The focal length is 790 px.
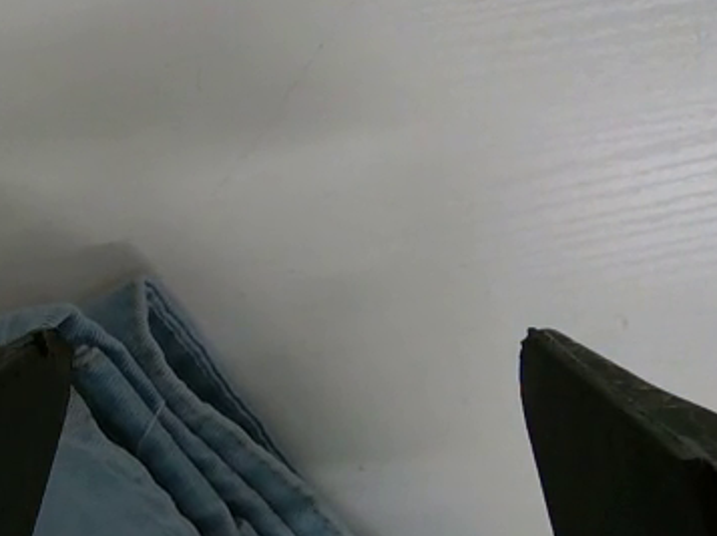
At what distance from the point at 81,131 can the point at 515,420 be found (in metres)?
0.151

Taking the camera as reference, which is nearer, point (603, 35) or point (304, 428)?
point (603, 35)

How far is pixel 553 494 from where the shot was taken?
0.134 metres

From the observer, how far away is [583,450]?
0.390 ft

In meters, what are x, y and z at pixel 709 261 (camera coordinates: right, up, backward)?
(0.095, 0.002, -0.218)

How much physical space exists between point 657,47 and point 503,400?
109mm

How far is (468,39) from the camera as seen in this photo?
0.189 metres

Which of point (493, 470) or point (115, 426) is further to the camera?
point (493, 470)

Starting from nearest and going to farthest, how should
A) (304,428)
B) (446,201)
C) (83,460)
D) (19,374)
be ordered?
1. (19,374)
2. (83,460)
3. (446,201)
4. (304,428)

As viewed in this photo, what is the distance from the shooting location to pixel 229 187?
8.12 inches

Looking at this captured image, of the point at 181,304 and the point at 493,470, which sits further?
the point at 493,470

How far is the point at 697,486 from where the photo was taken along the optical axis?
0.274 feet

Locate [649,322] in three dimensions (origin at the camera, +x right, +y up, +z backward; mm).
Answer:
(82, -15, -227)

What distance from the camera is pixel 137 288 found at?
20.4 cm

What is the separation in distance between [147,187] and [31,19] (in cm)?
5.0

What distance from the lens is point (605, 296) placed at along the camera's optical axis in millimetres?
223

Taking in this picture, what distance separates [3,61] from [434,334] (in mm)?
136

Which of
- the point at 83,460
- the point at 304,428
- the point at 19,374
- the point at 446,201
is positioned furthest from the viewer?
the point at 304,428

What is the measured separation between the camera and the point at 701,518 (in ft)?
0.271

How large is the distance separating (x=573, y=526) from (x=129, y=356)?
0.113 metres

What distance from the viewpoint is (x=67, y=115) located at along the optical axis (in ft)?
0.645

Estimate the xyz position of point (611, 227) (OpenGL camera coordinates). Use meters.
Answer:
(0.067, 0.011, -0.213)

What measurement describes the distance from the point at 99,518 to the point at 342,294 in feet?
0.286
